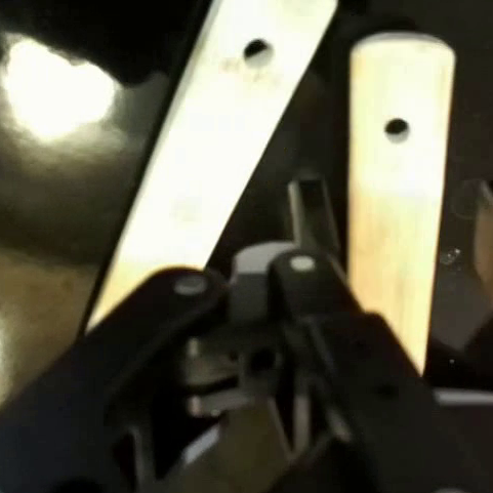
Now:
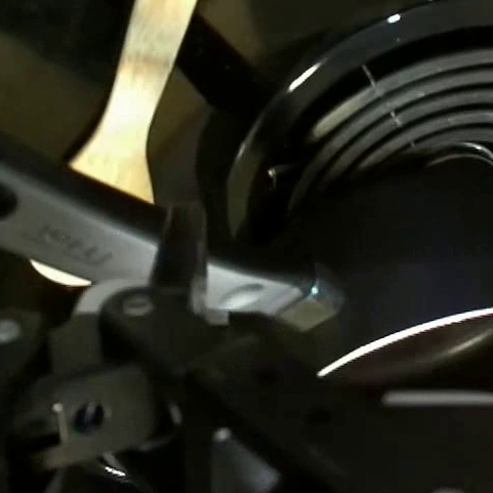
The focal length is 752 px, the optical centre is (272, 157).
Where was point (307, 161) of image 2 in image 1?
out of view
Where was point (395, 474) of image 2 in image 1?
on the gripper
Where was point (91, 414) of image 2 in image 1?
on the gripper
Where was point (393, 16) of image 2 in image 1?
out of view
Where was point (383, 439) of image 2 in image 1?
on the gripper
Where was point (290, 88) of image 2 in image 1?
out of view
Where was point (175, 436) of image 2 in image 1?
on the gripper
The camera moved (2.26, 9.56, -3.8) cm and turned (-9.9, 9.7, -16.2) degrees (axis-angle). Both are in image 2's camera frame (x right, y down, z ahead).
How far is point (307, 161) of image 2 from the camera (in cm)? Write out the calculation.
Same point in image 1: out of view, so can't triangulate
Depth: about 35.7 cm
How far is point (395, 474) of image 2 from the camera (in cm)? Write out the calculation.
Same point in image 1: it moves with the camera, so can't triangulate
Depth: about 7.3 cm
